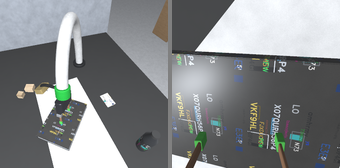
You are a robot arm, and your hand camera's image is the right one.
Depth comparison of the point at (196, 166) and the point at (272, 137): the farther is the point at (196, 166).
The segment joining the book near (255, 106) and the point at (254, 133) has a length of 1.5 inches.
Seen from the camera, the book near (255, 106) lies at a depth of 5.9 inches.
The point at (196, 166) lies at a distance from the point at (199, 60) of about 8.7 inches.
Relative to the camera, the point at (175, 140) sits at a depth of 7.8 inches.
The point at (254, 133) is at a depth of 6.4 inches.
